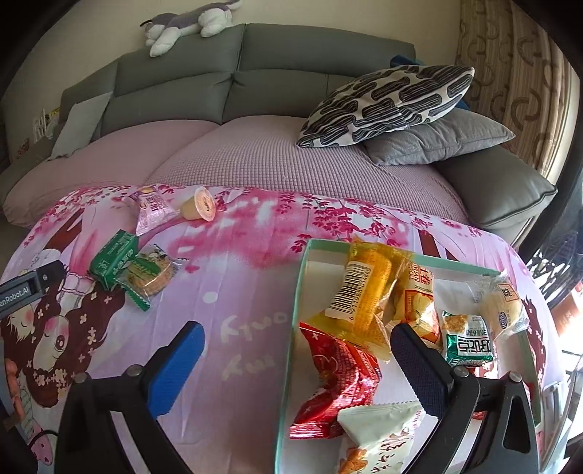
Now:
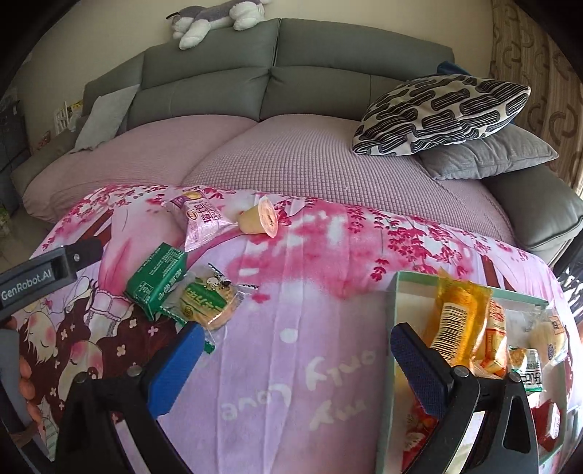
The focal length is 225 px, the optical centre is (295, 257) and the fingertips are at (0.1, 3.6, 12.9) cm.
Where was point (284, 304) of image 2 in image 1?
[209, 273]
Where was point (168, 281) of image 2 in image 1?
[121, 258]
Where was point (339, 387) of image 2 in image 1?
[249, 341]
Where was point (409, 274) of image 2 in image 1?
[321, 242]
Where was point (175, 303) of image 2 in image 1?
[124, 274]
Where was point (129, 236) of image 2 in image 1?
[95, 228]
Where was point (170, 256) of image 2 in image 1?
[124, 239]
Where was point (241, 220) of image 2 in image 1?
[183, 208]
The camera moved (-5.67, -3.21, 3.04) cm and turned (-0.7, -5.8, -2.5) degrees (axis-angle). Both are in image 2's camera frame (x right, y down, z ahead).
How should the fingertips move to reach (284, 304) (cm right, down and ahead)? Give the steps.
Same point in image 1: (209, 273)
Lens distortion: too large to triangulate
Depth by eye ≈ 19.9 cm
Right of the camera = (x - centre x) × depth / focal length = (284 - 295) × 19.9 / 225 = -1.0 cm
Down from the camera = (y - centre y) × depth / focal length = (304 - 257) × 19.9 / 225 = 4.2 cm
Offset = (right, down, depth) - fingertips = (-1.0, 4.2, 19.9) - (0.1, 3.6, 12.9) = (-1.1, 0.6, 7.0) cm
Between the fingers? no
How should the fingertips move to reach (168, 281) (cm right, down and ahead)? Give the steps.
Same point in image 1: (121, 258)
Lens distortion: too large to triangulate
Depth by eye ≈ 18.9 cm
Right of the camera ≈ -12.2 cm
Down from the camera ≈ 2.3 cm
Offset = (right, down, depth) - fingertips = (-12.2, 2.3, 18.9) - (0.1, 3.6, 12.9) = (-12.3, -1.3, 6.0) cm
Between the fingers? no
